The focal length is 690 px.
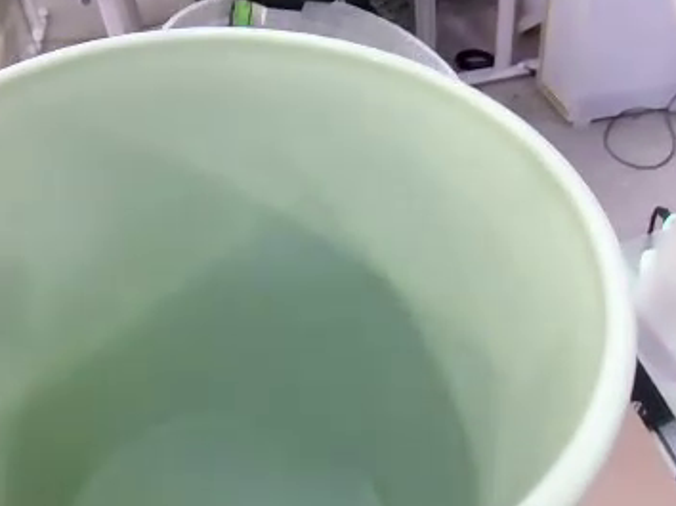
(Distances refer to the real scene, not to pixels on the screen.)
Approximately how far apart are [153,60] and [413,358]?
2.58 inches

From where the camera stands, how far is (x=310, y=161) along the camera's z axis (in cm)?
11.3

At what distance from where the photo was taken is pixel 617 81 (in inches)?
78.79

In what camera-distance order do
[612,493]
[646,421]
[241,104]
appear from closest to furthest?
[241,104] < [612,493] < [646,421]

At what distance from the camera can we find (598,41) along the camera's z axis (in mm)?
1874

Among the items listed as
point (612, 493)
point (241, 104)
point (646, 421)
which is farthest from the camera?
point (646, 421)

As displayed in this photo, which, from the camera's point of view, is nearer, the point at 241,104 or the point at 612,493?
the point at 241,104

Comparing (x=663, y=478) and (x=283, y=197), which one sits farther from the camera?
(x=663, y=478)

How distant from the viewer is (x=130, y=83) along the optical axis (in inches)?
4.13

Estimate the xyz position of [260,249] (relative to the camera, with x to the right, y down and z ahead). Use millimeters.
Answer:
(-13, -1, 120)

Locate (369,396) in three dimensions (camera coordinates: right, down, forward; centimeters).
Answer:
(0.6, 2.6, 12.6)

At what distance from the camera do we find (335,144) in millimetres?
111

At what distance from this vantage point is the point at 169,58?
0.346 ft

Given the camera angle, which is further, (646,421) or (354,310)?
(646,421)

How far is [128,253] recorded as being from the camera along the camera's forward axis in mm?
114

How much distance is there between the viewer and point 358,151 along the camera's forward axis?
0.361 ft

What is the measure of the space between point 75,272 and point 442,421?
0.067 m

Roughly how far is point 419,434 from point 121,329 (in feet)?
0.184

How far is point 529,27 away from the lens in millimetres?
2425

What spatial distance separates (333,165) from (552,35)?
2130mm

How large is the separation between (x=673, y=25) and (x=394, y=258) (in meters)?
2.144

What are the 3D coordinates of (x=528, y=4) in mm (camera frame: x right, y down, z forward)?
(724, -941, 2454)
